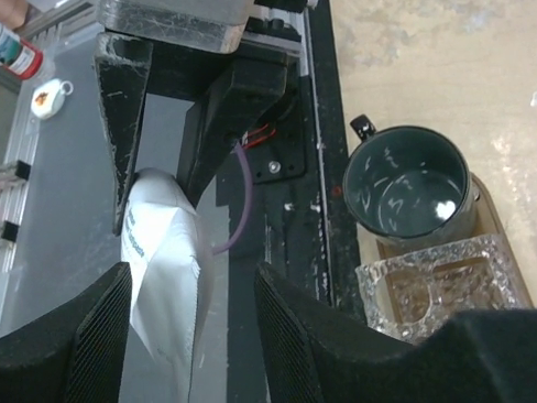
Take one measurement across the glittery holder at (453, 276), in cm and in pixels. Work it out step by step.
Real size ≈ 10.1 cm
Opposite edges: (365, 310), (518, 269)
Size in pixels = √((518 - 365)² + (310 - 269)²) = 158 px
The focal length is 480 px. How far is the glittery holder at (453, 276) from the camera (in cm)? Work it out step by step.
Depth = focal length × real size / size in pixels = 480 × 10.1 / 158 = 30.7 cm
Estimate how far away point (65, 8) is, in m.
1.01
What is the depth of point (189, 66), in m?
0.21
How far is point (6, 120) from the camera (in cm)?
260.4
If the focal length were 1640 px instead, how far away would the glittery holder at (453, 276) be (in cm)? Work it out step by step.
Depth = focal length × real size / size in pixels = 1640 × 10.1 / 158 = 104.8 cm
